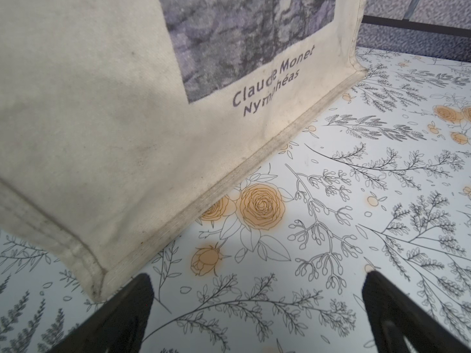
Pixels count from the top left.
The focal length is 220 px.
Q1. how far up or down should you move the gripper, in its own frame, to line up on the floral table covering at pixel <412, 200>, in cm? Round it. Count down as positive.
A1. 3

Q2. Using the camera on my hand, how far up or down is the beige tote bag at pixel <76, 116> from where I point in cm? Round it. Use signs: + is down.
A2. -6

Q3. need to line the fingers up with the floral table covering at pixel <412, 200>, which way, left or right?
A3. right

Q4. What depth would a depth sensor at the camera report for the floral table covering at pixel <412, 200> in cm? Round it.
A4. 19

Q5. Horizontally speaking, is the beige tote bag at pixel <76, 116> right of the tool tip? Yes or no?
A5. No.

